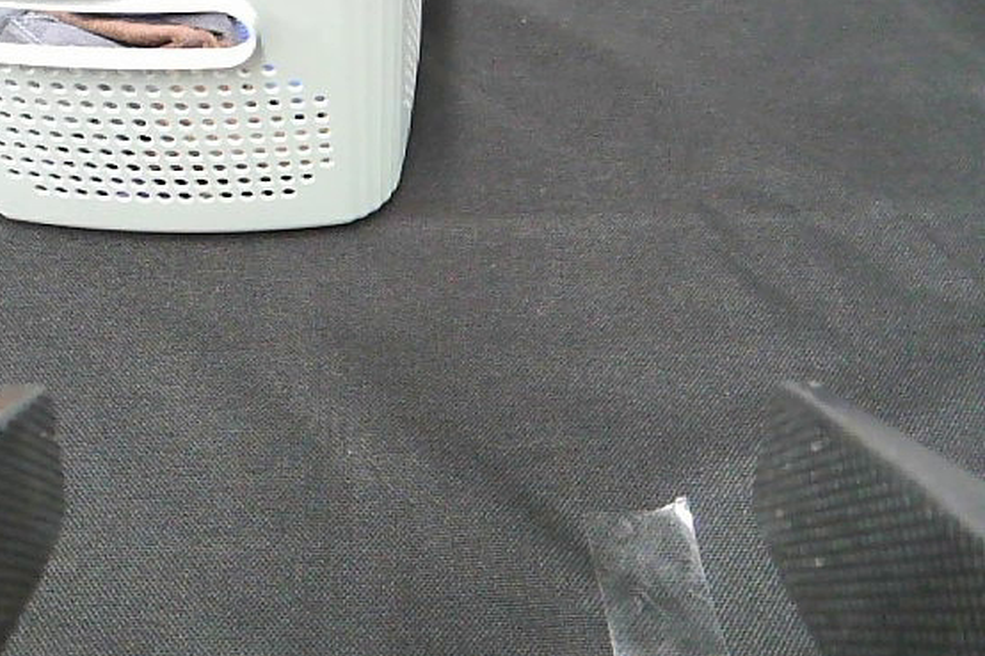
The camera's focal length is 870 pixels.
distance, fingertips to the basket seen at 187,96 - 29 cm
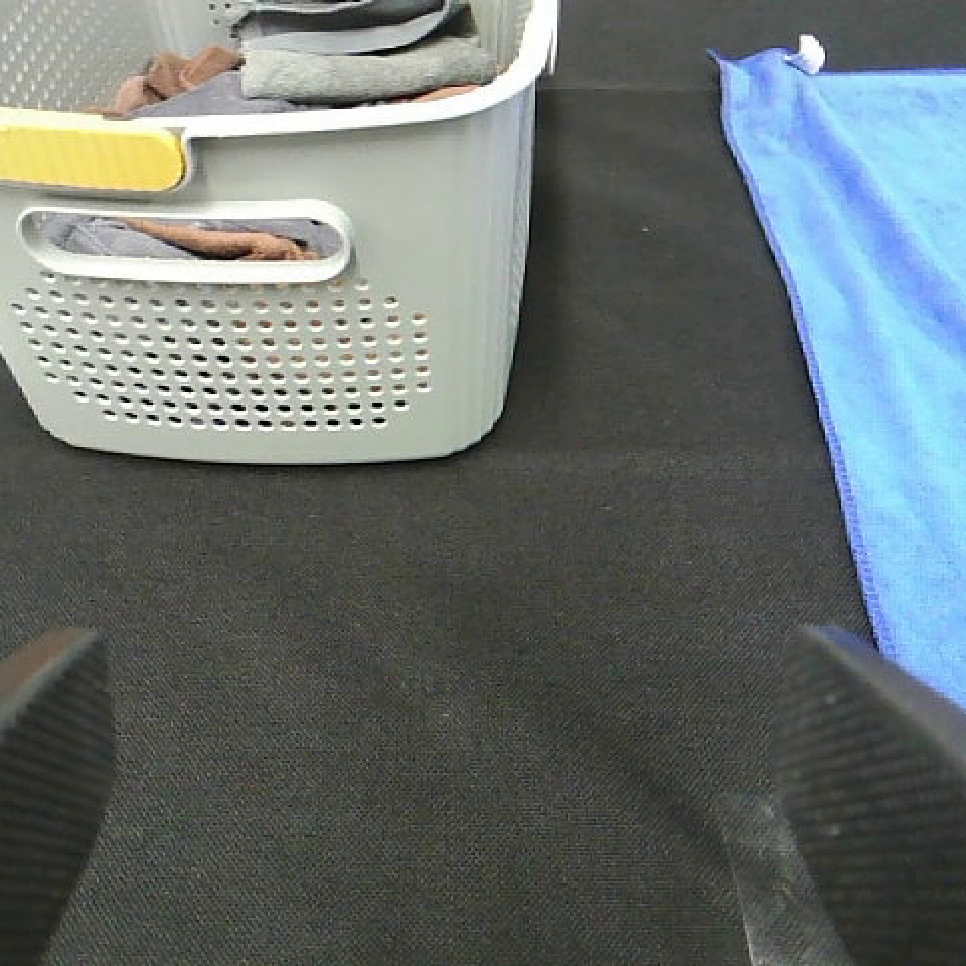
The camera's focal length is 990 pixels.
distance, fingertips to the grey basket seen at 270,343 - 30 cm
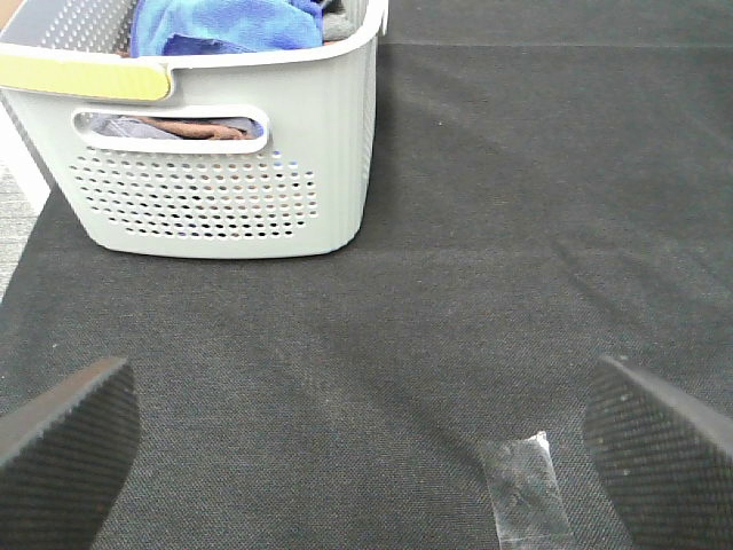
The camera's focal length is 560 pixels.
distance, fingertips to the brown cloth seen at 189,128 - 33 cm
